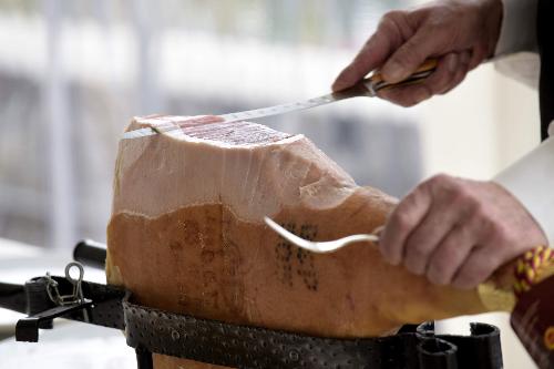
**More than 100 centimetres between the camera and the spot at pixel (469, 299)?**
yes

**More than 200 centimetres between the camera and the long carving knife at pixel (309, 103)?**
no

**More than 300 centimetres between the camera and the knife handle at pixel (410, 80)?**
no

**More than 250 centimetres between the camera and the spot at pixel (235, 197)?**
no

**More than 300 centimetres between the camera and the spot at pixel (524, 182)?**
no

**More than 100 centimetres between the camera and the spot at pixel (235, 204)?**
yes

